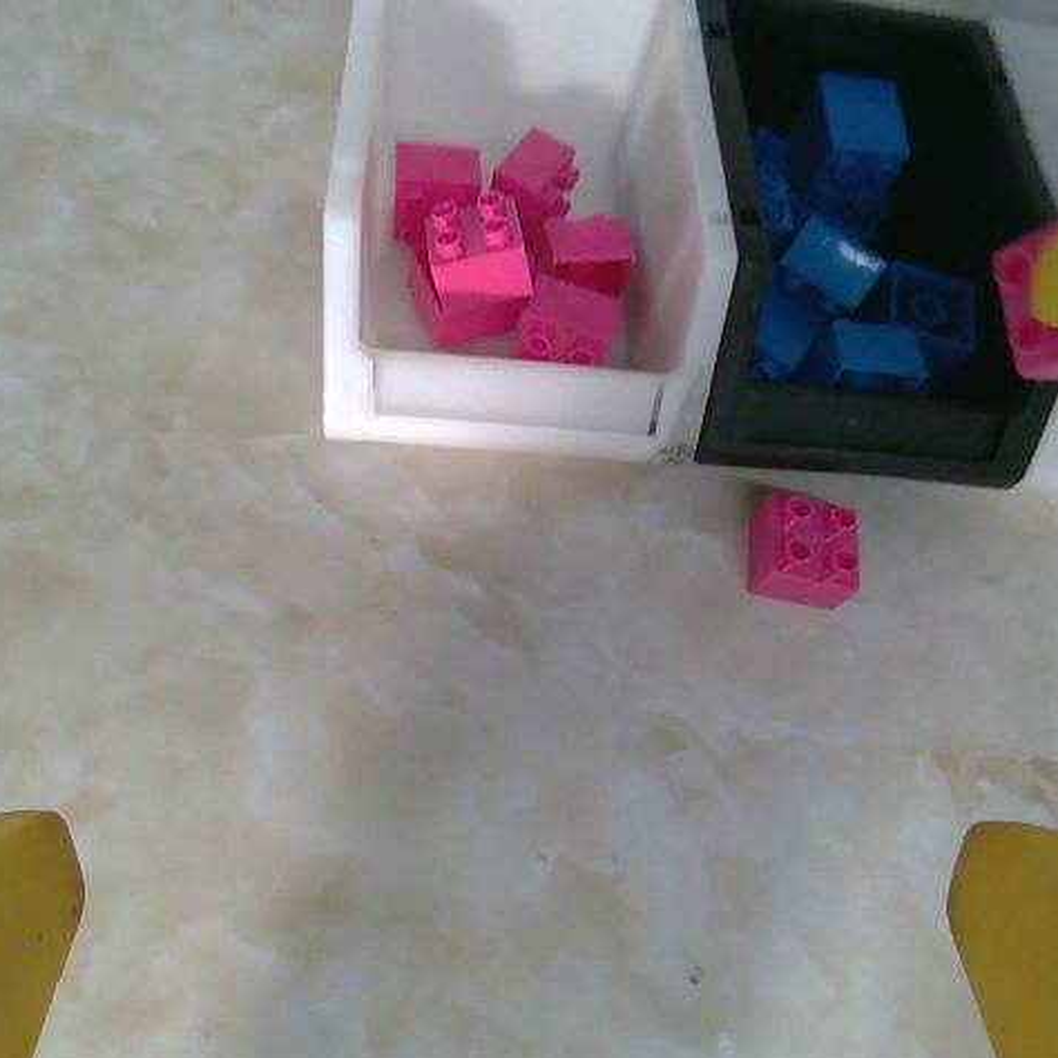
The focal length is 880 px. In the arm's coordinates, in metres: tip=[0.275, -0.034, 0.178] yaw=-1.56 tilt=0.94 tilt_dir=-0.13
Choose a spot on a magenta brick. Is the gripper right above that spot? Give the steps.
Magenta brick: at (802, 536)
Spot straight below the gripper: (396, 941)
Gap right in the picture ≈ 0.125 m
Gap up in the picture ≈ 0.124 m
Picture right, in the arm's axes = (cos(yaw), sin(yaw)) = (cos(-1.56), sin(-1.56)) = (0.011, -1.000)
Picture up, in the arm's axes = (-sin(yaw), cos(yaw)) = (1.000, 0.011)
Move = gap right × picture right + gap up × picture up = 0.125 × (0.011, -1.000) + 0.124 × (1.000, 0.011) = (0.125, -0.124) m
Goal = tip + move = (0.275, -0.034) + (0.125, -0.124) = (0.400, -0.158) m
Distance to move = √(0.125² + (-0.124)²) = 0.176 m
Lined up (within 0.02 m)? 0.176 ≥ 0.02, so no
